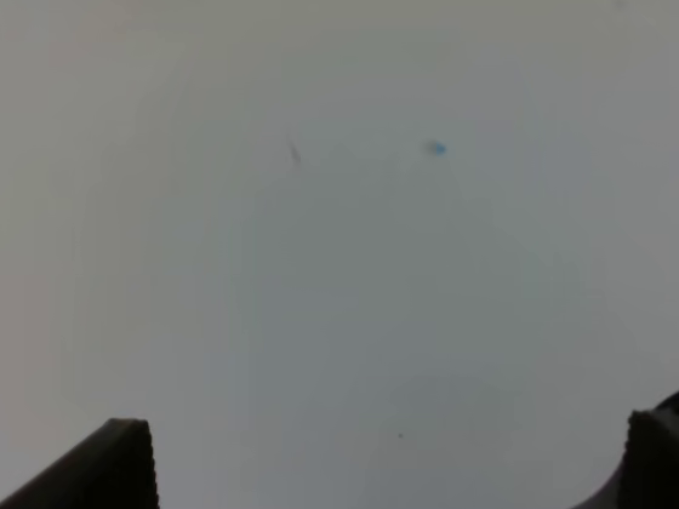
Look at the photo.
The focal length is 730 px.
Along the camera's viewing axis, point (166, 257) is 38.6 cm out.
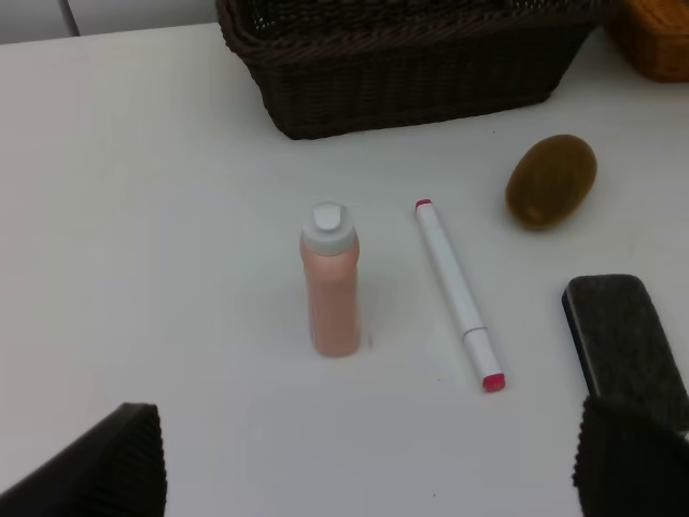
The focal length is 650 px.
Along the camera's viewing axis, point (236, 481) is 38.5 cm out.
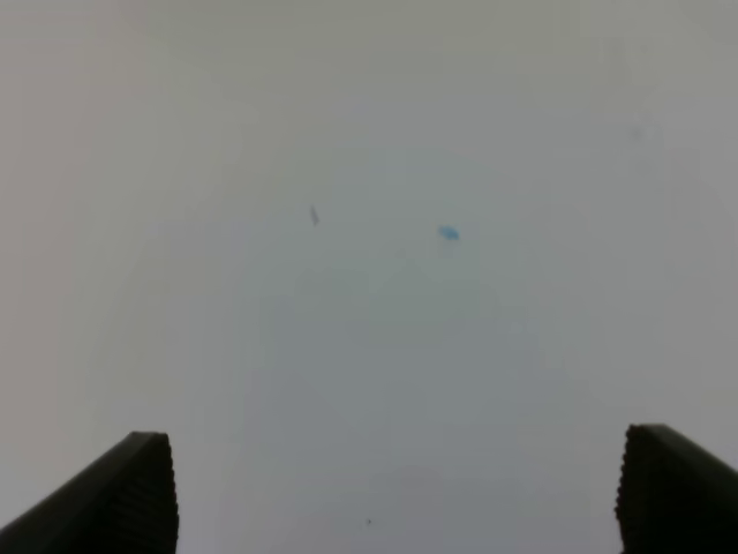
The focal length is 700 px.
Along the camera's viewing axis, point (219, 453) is 34.2 cm out.
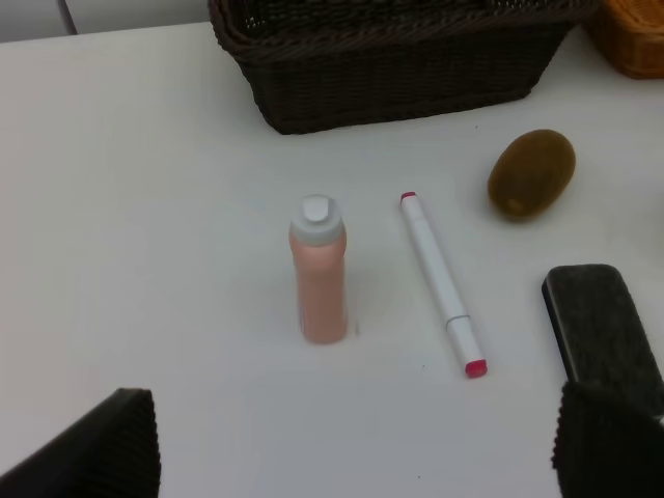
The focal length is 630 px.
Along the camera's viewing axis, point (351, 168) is 53.1 cm out.
